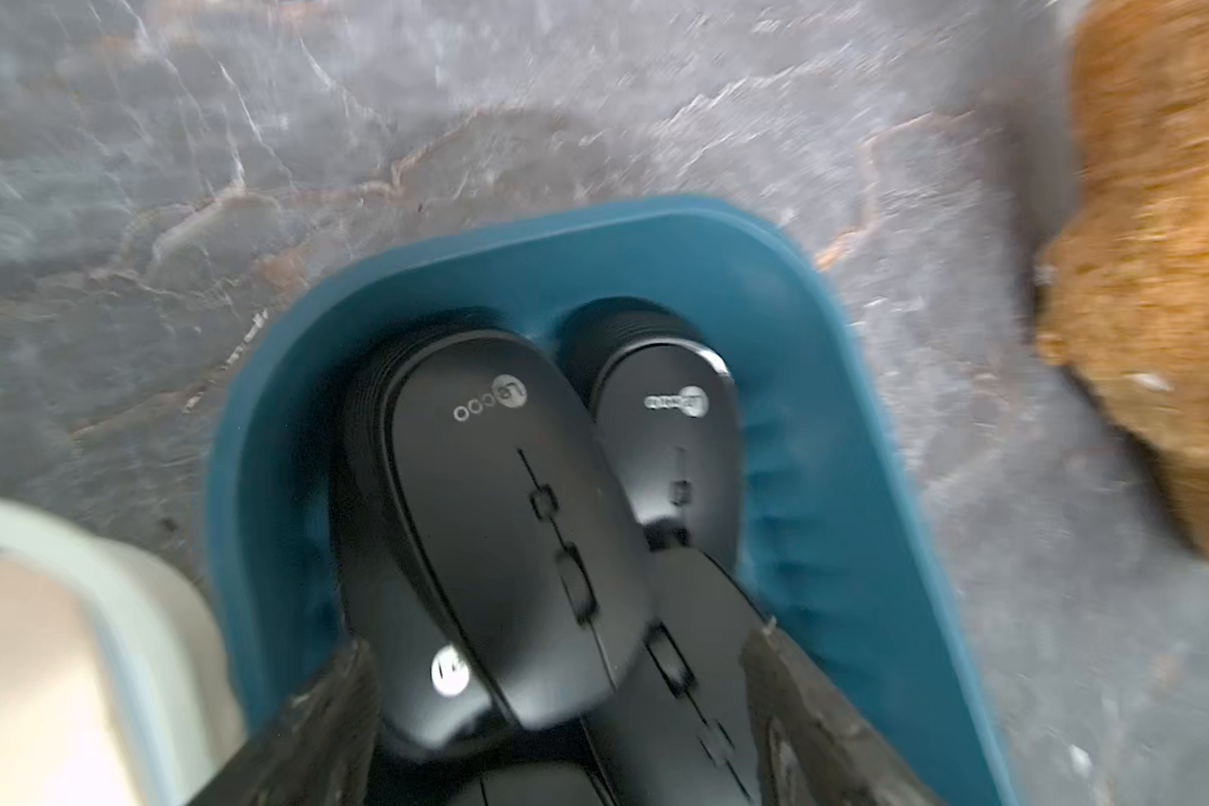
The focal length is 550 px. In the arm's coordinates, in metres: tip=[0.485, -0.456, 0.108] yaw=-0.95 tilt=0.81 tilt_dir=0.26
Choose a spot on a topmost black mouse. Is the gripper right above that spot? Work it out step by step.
Topmost black mouse: at (501, 505)
Where the gripper would land: (520, 643)
Gap right in the image ~ -0.005 m
Gap up in the image ~ 0.028 m
Image right, in the arm's axes = (cos(yaw), sin(yaw)) = (cos(-0.95), sin(-0.95)) = (0.582, -0.813)
Image up, in the arm's axes = (-sin(yaw), cos(yaw)) = (0.813, 0.582)
Move = gap right * image right + gap up * image up = -0.005 * (0.582, -0.813) + 0.028 * (0.813, 0.582) = (0.020, 0.020) m
Target = tip + move = (0.485, -0.456) + (0.020, 0.020) = (0.505, -0.436) m
Distance to move = sqrt(0.020**2 + 0.020**2) = 0.028 m
Lined up (within 0.02 m)? 0.028 >= 0.02, so no
